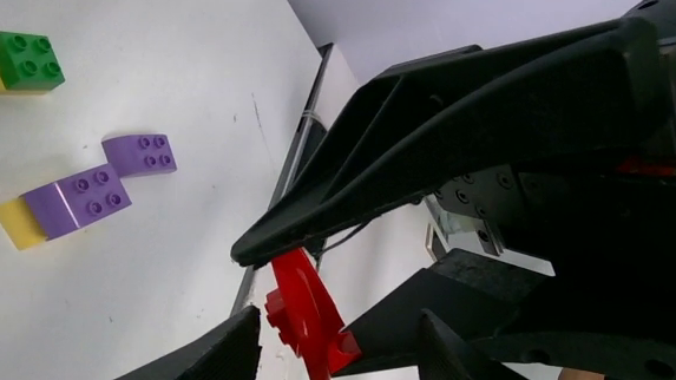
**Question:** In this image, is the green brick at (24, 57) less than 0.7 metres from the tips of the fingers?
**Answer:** Yes.

